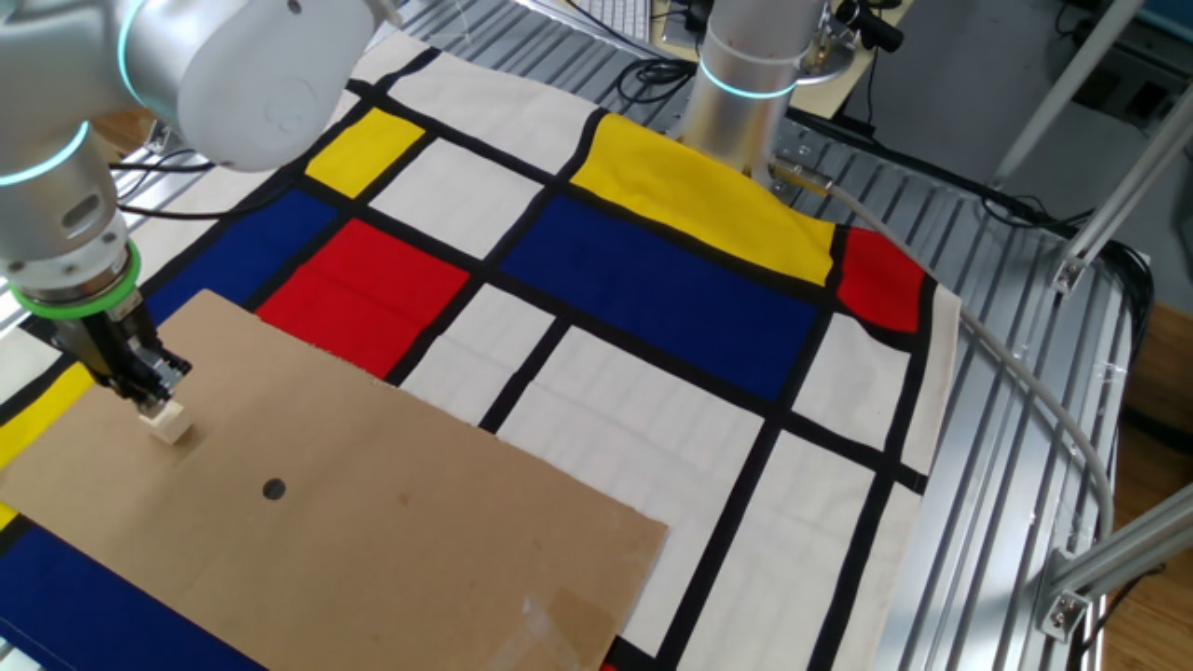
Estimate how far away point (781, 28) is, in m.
0.943
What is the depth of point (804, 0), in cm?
91.8
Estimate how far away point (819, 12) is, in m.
0.952
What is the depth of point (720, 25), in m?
0.981
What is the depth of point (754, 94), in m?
1.013
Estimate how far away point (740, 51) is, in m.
0.976
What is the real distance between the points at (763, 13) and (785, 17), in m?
0.025
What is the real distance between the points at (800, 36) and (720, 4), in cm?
10.0
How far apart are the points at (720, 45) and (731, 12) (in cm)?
4.4
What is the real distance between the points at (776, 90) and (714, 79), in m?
0.075
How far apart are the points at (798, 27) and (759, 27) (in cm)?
4.4
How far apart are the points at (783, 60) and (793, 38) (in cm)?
2.9
